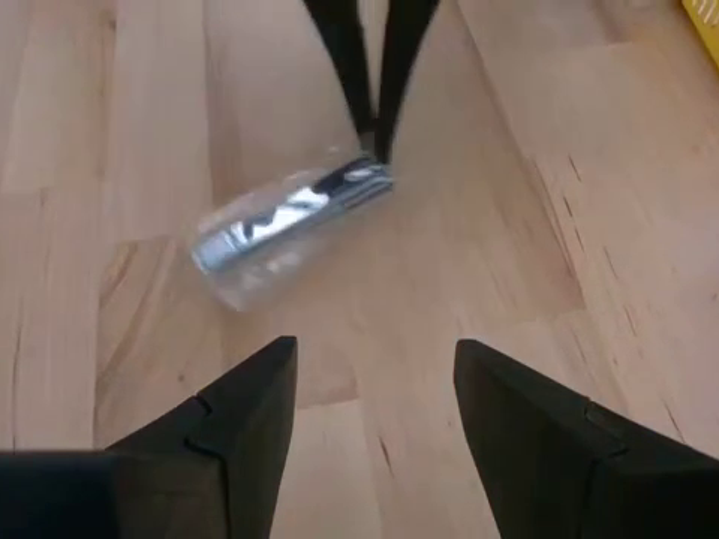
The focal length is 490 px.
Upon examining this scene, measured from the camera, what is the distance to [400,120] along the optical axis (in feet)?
0.746

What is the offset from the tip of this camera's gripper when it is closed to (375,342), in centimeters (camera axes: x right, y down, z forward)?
(0.0, 0.7, 7.0)

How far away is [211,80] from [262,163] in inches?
2.33

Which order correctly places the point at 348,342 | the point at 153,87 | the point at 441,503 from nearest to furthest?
1. the point at 441,503
2. the point at 348,342
3. the point at 153,87

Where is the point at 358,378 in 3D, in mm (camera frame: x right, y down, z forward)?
(0, 39, 173)

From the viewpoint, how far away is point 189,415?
0.068 m

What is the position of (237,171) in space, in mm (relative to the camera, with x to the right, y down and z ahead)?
(-54, -43, 212)

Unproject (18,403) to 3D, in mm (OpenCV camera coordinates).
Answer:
(-120, 47, 164)

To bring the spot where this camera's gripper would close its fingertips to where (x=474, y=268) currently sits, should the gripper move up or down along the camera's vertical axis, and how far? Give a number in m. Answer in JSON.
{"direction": "up", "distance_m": 0.020}

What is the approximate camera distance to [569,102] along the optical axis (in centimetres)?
23.6

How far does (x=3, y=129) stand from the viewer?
0.717 ft

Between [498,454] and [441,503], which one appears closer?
[498,454]

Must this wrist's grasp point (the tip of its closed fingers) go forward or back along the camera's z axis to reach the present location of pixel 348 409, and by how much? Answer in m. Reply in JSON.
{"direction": "forward", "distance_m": 0.059}

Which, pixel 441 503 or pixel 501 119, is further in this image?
pixel 501 119

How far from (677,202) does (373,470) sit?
6.70 inches

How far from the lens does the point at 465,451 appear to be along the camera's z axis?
0.164 meters

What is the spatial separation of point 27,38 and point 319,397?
0.243 metres

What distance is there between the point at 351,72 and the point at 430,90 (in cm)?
7.4

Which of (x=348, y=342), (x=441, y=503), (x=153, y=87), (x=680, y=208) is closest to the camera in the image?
(x=441, y=503)

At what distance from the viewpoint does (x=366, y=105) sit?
0.181 m

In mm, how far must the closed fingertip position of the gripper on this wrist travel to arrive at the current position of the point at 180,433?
55

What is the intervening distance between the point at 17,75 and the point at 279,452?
0.251 m

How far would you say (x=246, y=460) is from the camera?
6.7cm

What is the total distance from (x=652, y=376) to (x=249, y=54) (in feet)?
0.750

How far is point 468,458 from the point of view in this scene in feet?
0.534

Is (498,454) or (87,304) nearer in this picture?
(498,454)

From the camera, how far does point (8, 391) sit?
6.54 inches
